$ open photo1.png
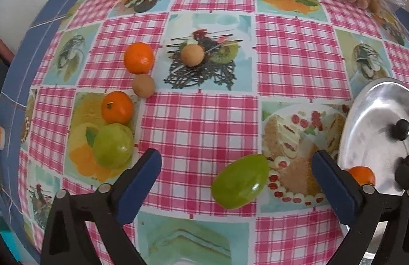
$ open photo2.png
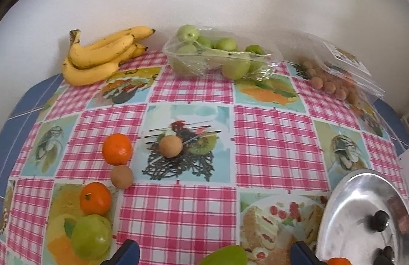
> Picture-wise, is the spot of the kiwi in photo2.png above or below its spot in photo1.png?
below
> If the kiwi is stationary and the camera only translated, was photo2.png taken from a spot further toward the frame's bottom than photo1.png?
no
